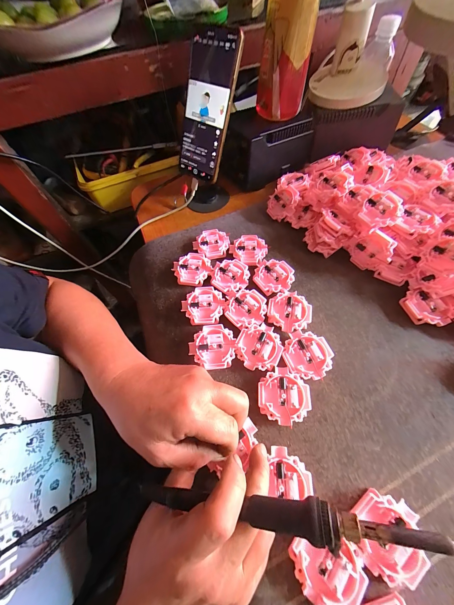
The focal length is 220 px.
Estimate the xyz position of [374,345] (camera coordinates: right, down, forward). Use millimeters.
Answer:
(174, 51, 261)

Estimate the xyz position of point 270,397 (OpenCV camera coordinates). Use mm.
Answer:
(46, 101, 234)

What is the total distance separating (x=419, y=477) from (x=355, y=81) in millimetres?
628

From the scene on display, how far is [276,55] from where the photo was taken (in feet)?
1.04

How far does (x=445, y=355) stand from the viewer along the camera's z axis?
25.1cm

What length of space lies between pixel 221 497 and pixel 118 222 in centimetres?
57.6

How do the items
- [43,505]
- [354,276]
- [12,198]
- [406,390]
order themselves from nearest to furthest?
[43,505] < [406,390] < [354,276] < [12,198]

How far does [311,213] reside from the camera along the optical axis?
353 millimetres

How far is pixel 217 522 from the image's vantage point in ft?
0.44

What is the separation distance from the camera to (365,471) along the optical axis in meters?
0.21

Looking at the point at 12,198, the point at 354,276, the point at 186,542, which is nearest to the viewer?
the point at 186,542

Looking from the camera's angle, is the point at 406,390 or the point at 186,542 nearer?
the point at 186,542

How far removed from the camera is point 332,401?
0.24 meters

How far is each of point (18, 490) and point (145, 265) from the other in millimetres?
271

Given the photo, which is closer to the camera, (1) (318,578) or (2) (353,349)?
(1) (318,578)

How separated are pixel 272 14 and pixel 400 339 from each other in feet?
1.50

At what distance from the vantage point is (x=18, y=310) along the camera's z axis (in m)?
0.23

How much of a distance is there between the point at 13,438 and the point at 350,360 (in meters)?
0.33

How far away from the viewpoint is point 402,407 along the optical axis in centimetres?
23.1

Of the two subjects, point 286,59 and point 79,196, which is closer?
point 286,59

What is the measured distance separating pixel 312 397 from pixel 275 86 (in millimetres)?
456

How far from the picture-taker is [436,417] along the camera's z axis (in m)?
0.22

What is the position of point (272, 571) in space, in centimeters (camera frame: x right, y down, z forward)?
(3.7, 21.7, 17.8)
